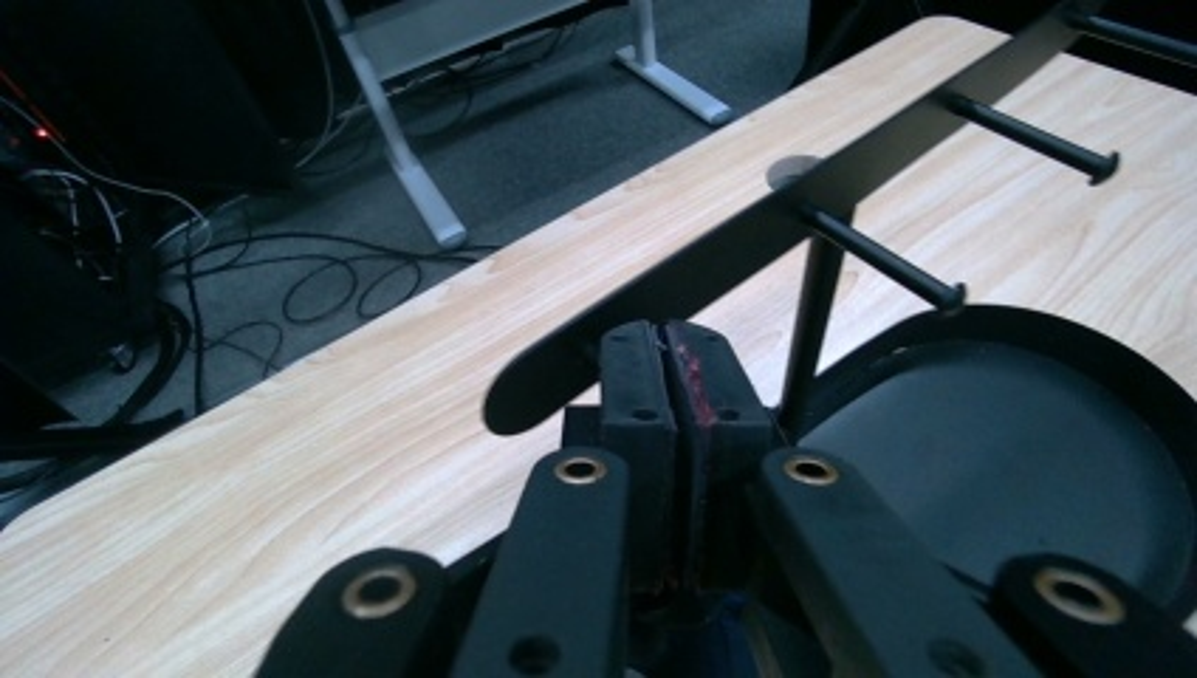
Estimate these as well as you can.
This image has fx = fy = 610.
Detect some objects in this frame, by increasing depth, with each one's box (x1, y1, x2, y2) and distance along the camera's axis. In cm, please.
- black cable: [0, 412, 184, 463]; 101.2 cm
- black cable: [104, 302, 192, 427]; 130.6 cm
- white metal table leg: [325, 0, 466, 249]; 146.2 cm
- white metal table leg: [615, 0, 734, 127]; 165.2 cm

